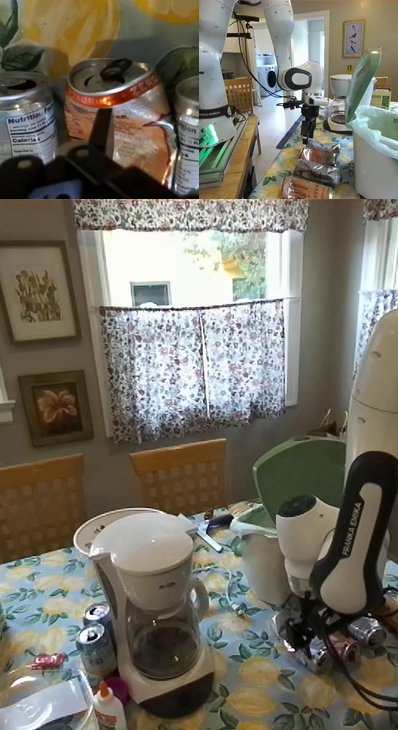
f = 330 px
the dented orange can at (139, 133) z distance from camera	0.197 m
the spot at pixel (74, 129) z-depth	0.241 m
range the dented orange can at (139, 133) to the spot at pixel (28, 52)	0.107 m
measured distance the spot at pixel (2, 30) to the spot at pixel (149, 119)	0.133 m
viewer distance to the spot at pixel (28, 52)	0.248 m
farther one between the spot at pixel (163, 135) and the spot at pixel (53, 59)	the spot at pixel (53, 59)
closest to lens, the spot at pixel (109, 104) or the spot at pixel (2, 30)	the spot at pixel (109, 104)
